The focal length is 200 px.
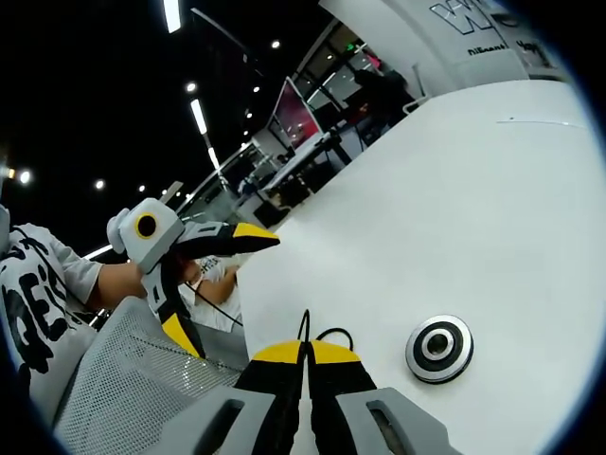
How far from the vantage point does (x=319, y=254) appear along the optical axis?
30.0cm

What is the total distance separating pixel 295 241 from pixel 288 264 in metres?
0.075

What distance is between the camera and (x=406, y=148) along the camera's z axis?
392 mm

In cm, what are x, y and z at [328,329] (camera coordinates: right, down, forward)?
(2.2, 8.3, 17.8)

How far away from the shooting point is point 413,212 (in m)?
0.219

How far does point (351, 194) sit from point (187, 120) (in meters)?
3.496

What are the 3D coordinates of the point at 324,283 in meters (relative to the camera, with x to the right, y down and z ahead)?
(0.023, 0.050, 0.238)

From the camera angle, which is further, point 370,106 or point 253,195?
point 253,195

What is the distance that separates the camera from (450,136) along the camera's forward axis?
0.944ft

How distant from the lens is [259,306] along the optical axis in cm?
29.8

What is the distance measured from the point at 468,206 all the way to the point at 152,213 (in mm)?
341

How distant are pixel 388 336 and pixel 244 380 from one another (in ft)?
0.373

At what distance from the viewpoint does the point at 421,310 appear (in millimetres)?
127

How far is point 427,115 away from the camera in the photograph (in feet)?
1.621

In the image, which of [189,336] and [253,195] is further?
[253,195]

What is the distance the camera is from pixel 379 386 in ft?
0.340

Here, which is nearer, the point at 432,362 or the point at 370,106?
the point at 432,362

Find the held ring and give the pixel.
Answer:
(331, 334)
